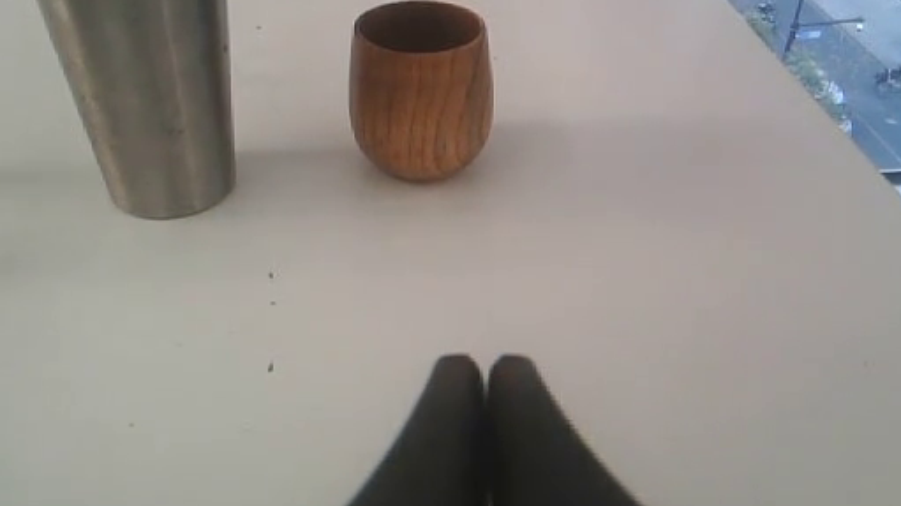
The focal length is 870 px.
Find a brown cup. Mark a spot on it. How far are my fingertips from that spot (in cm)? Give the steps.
Where the fingertips would meet: pixel (474, 456), depth ≈ 12.0 cm
Brown cup: pixel (420, 83), depth ≈ 43.3 cm
Ahead = object depth - fingertip depth = 43.3 - 12.0 = 31.3 cm
Right of the fingertips ≈ -2.3 cm
Down from the fingertips ≈ -9.8 cm
Total distance = √(ahead² + right² + down²) = √(31.3² + (-2.3)² + (-9.8)²) = 32.9 cm
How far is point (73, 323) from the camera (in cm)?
38.2
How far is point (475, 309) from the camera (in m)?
0.400
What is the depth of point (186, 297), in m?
0.399
